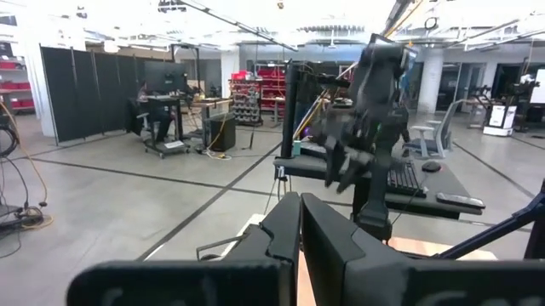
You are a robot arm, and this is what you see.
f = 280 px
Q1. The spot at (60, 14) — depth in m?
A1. around 4.5 m

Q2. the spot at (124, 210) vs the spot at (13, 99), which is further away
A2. the spot at (13, 99)

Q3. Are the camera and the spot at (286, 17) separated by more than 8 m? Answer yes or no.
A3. no

